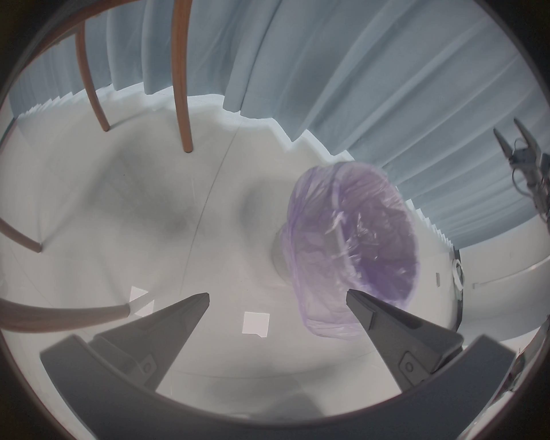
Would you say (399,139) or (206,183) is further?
(399,139)

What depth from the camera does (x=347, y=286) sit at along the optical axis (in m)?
0.13

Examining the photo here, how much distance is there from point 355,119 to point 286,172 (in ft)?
0.98

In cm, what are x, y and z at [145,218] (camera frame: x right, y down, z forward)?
(-28.7, -0.3, 26.6)

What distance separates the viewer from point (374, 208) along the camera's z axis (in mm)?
251

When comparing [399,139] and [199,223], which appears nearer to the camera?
[199,223]

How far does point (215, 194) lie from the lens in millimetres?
347

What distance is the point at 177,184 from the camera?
318 millimetres

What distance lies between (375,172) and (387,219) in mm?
92

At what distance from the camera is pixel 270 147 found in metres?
0.47

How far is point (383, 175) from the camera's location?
0.23 m

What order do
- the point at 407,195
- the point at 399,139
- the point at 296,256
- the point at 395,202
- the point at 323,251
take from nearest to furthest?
the point at 323,251
the point at 296,256
the point at 395,202
the point at 399,139
the point at 407,195

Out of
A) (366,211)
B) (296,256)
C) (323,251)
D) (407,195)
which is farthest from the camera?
(407,195)

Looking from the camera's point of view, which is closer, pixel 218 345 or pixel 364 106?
pixel 218 345

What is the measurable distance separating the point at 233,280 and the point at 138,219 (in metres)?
0.25

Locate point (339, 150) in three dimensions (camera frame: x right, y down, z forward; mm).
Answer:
(255, -272, 521)

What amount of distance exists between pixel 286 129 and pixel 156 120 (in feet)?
1.45

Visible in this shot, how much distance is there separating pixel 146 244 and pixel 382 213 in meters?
0.48

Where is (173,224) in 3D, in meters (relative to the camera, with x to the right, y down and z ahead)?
(-0.222, 0.009, 0.289)

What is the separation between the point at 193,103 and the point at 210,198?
0.41 m

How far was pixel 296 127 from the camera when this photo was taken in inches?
17.21

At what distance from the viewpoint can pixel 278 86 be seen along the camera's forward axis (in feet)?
1.18

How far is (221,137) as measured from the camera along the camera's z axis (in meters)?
0.41
